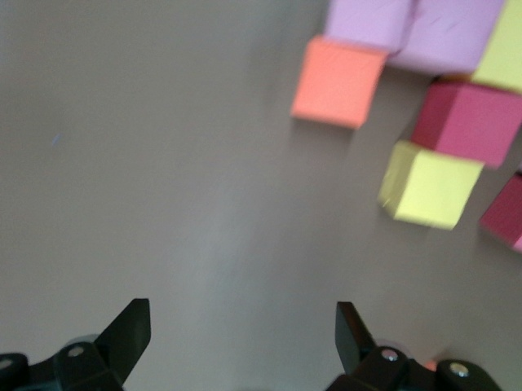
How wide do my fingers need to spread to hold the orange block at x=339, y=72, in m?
The orange block at x=339, y=72: about 0.061 m.
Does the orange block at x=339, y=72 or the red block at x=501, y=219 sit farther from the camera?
The red block sits farther back.
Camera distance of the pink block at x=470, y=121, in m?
Estimated at 0.261 m.
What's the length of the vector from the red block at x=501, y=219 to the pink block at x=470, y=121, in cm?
They're about 12.8 cm apart.
